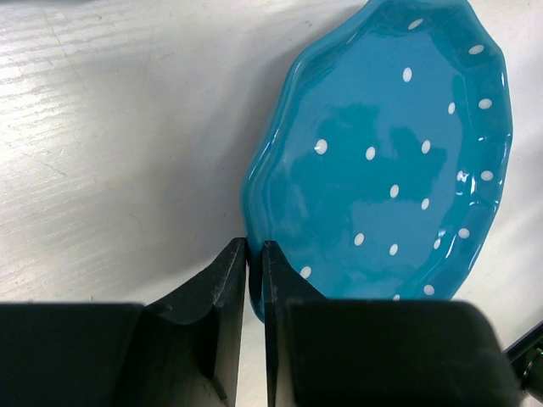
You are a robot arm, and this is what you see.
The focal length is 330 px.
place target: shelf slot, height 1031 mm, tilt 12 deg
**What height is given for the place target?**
1031 mm

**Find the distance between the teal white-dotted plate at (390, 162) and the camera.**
18.7 centimetres.

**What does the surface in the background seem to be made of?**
White-painted wood, by the look of it

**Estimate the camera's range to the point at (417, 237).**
21.6 centimetres.

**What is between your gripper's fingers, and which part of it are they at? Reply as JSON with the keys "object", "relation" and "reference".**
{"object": "rim of the plate", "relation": "between", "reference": "gripper fingers"}

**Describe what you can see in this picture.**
A black two-fingered gripper is at the edge of a shiny teal plate with white dots and a wavy rim, above a pale, scratched surface.

